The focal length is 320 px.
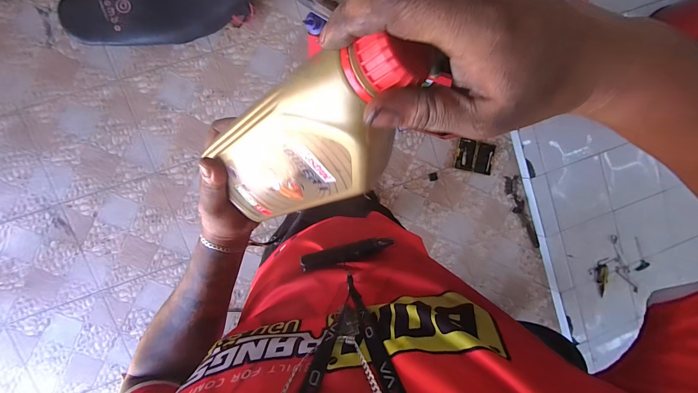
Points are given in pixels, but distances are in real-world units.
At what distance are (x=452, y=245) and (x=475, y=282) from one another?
0.221 meters

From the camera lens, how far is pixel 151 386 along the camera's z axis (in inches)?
13.46

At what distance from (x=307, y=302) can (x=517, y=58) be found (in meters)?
0.299

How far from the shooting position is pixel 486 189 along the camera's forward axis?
5.159 ft

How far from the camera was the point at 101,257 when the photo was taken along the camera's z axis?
1309 mm

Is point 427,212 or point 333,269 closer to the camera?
point 333,269

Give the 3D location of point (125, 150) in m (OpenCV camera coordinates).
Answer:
(-0.925, -0.192, 1.307)

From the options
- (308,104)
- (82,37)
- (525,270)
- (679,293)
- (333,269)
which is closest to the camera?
(308,104)

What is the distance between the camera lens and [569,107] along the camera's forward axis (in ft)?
0.542

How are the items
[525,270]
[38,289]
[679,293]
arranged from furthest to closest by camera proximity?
1. [525,270]
2. [38,289]
3. [679,293]

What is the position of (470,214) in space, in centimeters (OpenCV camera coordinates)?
(60.4, 8.7, 156.6)

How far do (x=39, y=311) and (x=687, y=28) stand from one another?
2.912 metres

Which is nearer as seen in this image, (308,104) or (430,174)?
(308,104)

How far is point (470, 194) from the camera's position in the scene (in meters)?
1.564

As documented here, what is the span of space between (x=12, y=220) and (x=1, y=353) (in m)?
0.539

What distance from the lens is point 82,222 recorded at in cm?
129.2

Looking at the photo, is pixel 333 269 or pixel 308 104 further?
pixel 333 269

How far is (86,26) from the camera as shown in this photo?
1.129 metres

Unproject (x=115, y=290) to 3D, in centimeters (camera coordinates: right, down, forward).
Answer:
(-98.3, 39.4, 132.5)

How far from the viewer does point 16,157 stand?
1.227 meters

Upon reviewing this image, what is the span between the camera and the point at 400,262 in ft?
1.253

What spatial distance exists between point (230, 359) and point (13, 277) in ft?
5.187

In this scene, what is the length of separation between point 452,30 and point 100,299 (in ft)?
5.510
